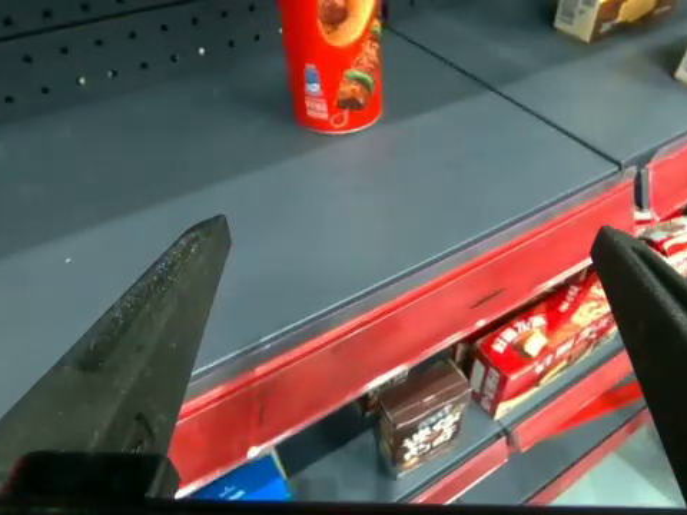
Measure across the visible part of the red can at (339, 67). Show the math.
Actual size ≈ 6.3 cm
Edges: (286, 67), (381, 67)
Size in pixels = 381 - 286 = 95 px
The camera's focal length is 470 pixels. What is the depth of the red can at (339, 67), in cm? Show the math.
Distance = focal length × actual size / size in pixels = 470 × 6.3 / 95 = 31.2 cm
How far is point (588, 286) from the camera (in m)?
0.605
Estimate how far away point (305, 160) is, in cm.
31.1
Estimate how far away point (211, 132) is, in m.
0.337
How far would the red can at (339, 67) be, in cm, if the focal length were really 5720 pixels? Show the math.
Distance = focal length × actual size / size in pixels = 5720 × 6.3 / 95 = 379.3 cm
